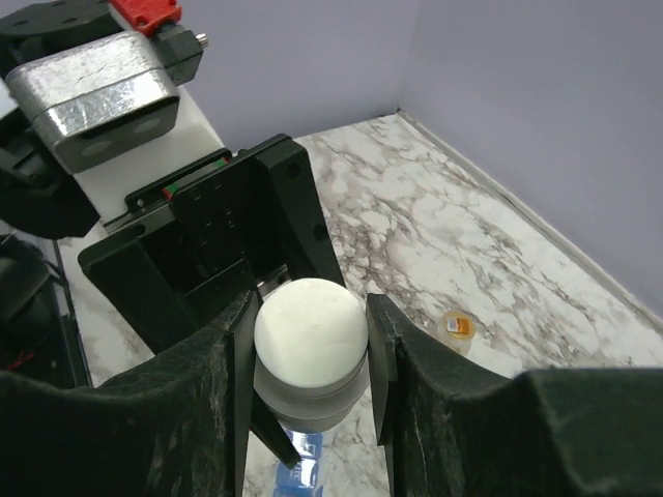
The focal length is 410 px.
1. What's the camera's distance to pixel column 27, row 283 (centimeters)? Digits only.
40.7
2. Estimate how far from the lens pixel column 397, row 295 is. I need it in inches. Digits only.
23.0
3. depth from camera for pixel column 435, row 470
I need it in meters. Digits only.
0.069
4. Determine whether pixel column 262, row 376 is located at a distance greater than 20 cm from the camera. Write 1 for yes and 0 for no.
0
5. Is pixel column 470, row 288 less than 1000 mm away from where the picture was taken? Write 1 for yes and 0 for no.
1
